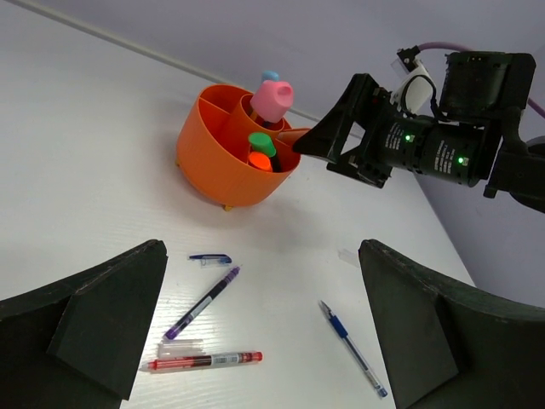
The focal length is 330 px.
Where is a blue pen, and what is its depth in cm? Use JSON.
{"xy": [332, 317], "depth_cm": 43.1}
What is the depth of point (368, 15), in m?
0.601
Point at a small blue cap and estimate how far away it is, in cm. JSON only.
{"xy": [267, 74], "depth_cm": 37.7}
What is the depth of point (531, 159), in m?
0.268
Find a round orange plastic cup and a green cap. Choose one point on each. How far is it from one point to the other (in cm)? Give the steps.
Round orange plastic cup: pixel (213, 146), depth ~ 36.6 cm
Green cap: pixel (261, 144), depth ~ 38.0 cm
Offset across the image ~ 5.3 cm
Depth offset = 38.0 - 36.6 = 1.4 cm
Distance = sqrt(offset across the image**2 + depth offset**2) = sqrt(5.3**2 + 1.4**2) = 5.5 cm
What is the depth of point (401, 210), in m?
0.732
